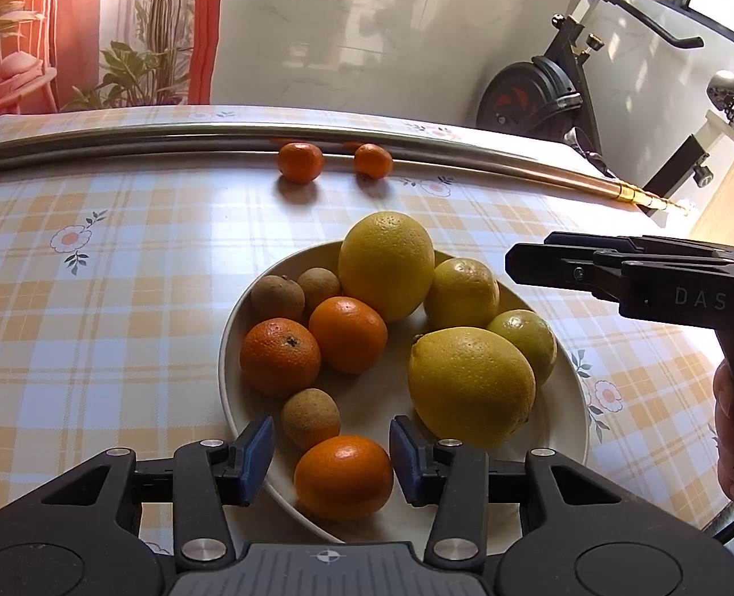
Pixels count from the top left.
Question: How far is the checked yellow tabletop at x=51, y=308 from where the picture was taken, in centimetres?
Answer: It's about 20 cm away.

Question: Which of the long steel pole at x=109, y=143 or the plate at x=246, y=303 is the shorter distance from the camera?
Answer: The plate is closer to the camera.

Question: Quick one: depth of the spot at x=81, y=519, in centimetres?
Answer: About 5 cm from the camera.

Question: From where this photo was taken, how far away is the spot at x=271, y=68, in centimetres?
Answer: 126 cm.

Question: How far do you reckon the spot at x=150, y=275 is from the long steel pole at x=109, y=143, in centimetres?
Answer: Estimated: 17 cm.

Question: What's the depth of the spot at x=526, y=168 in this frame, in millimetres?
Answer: It's about 466 mm away.

